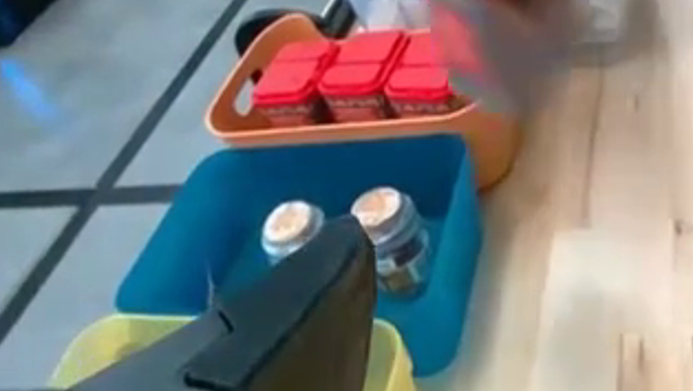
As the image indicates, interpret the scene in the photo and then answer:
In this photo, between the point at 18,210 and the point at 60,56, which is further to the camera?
the point at 60,56

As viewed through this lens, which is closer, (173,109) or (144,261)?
(144,261)

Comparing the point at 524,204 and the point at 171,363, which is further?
the point at 524,204

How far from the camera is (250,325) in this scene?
0.244 ft

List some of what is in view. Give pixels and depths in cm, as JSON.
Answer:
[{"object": "orange bin", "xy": [488, 135], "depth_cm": 45.0}]

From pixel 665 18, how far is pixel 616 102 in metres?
0.112

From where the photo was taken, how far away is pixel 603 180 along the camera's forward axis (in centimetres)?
45.3

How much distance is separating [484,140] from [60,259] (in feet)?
6.789

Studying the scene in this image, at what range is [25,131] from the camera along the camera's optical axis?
3.025 metres

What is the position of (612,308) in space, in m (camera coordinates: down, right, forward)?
(0.063, 0.148, 0.386)

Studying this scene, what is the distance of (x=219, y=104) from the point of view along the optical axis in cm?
53.8

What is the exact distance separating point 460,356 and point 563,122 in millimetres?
199

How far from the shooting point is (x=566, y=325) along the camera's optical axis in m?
0.391

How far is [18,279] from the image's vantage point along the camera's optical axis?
2304 mm

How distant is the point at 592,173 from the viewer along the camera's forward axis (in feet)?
1.516

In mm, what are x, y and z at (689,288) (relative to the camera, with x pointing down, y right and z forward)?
(52, 189, 374)

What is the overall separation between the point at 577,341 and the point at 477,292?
0.070 meters

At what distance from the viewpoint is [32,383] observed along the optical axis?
1.947m
